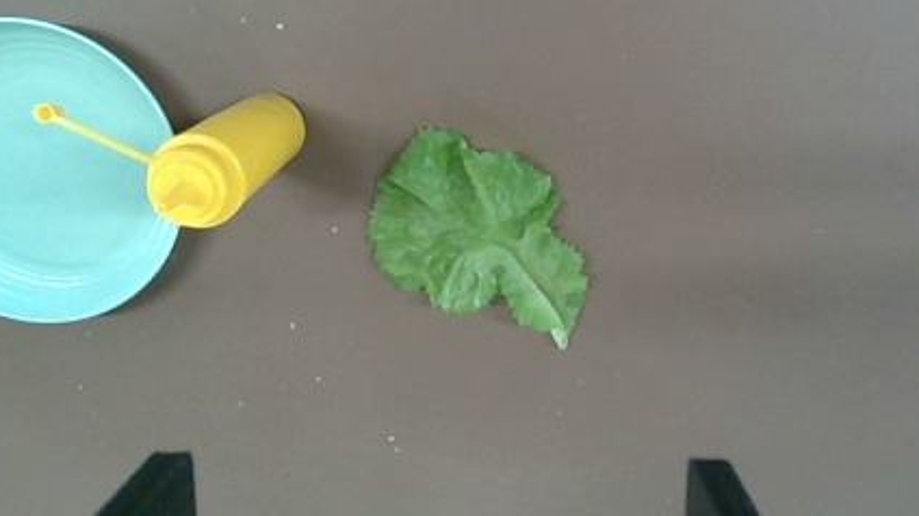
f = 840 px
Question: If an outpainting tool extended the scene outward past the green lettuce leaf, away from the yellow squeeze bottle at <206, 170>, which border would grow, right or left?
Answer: right

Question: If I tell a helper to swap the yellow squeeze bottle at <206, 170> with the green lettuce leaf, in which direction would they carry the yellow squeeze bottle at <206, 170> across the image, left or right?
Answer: right

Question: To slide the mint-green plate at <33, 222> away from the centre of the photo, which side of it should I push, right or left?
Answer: right

